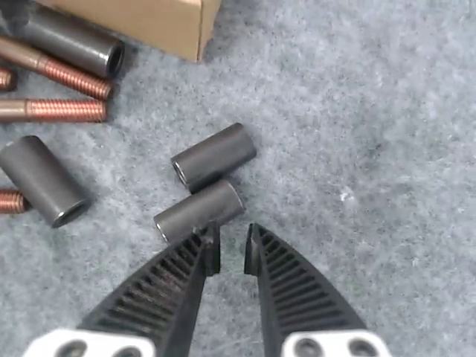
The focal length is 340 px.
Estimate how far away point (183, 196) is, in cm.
15.4
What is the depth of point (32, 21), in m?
0.143
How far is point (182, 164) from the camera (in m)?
0.143
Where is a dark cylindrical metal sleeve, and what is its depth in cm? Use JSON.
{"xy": [199, 210], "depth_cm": 14.0}
